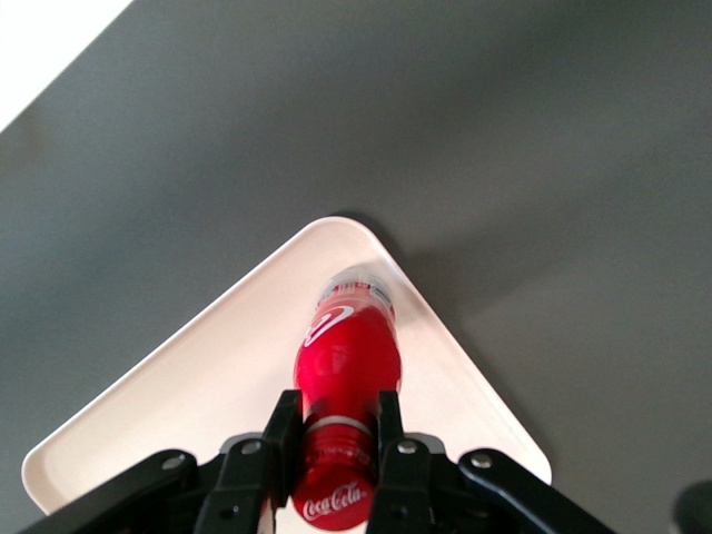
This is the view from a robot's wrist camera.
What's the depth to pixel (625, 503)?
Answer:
Approximately 28.9 centimeters.
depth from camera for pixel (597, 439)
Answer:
28.6 centimeters from the camera.
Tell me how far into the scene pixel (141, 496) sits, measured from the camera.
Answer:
That's 9.3 centimeters.
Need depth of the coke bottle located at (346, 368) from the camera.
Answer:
15.1 centimeters, roughly.
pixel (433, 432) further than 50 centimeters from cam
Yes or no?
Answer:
no
